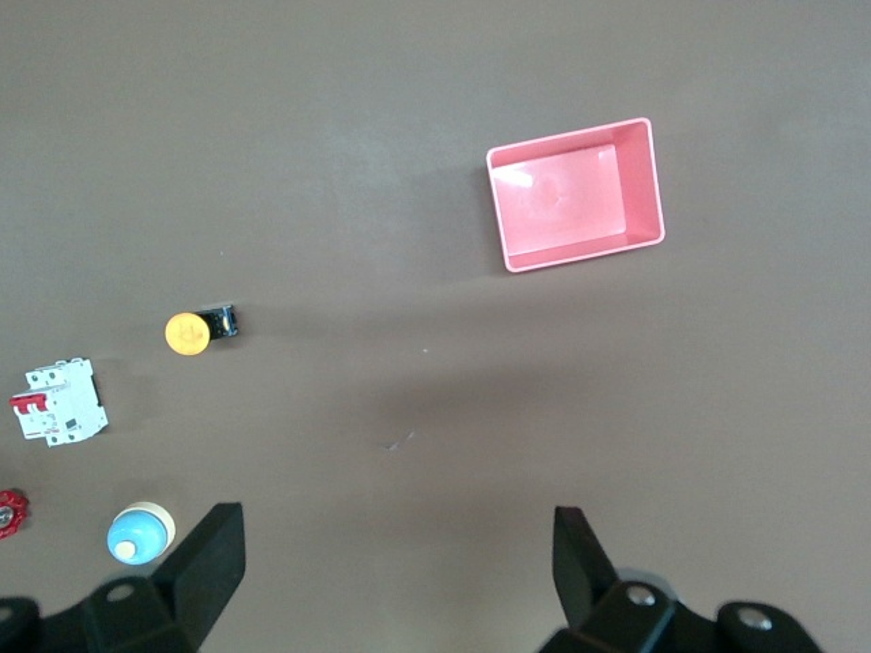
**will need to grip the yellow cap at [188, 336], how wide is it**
Something like 38 millimeters.

